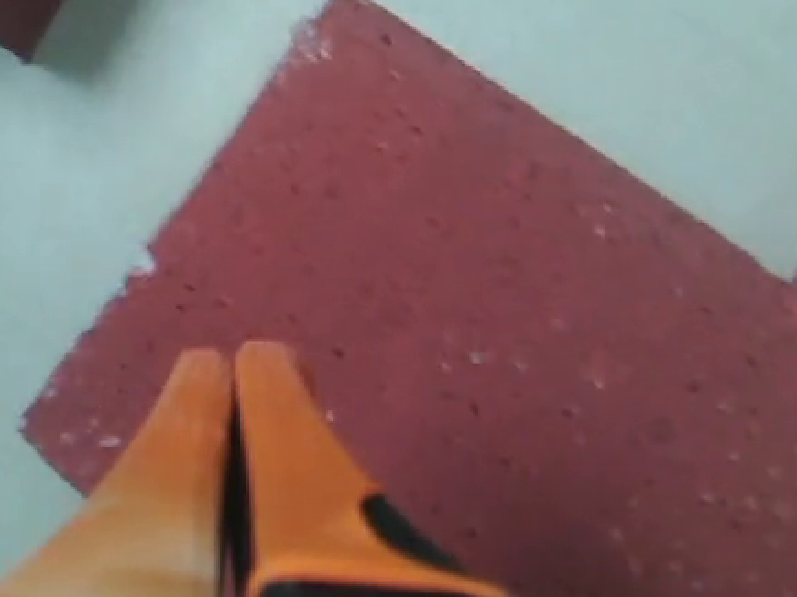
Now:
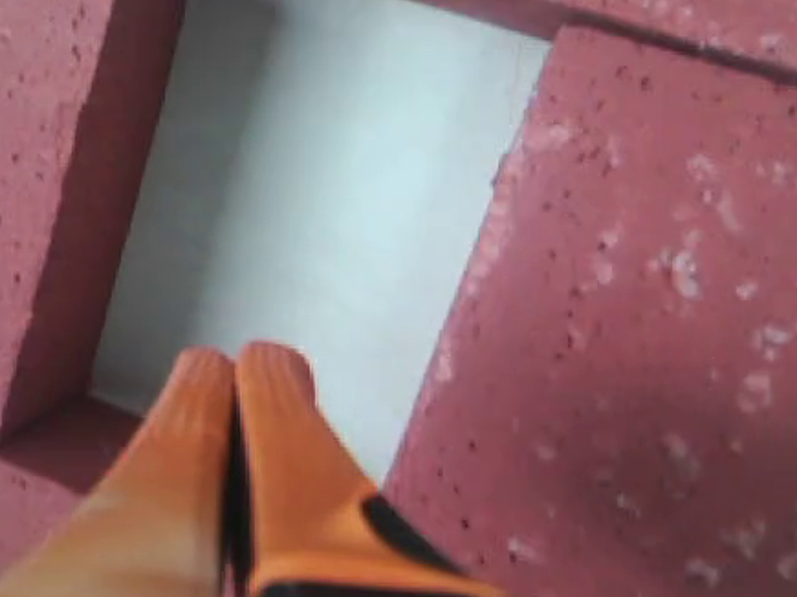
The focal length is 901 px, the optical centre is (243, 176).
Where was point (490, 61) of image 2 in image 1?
out of view
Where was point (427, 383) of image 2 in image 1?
out of view
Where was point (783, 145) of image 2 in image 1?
out of view
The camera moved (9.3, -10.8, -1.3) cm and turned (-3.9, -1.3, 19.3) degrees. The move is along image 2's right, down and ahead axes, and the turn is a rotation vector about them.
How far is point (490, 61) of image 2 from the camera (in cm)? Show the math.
Same point in image 1: out of view, so can't triangulate
Depth ≈ 21.1 cm
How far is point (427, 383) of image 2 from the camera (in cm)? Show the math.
Same point in image 1: out of view, so can't triangulate
Depth ≈ 16.9 cm
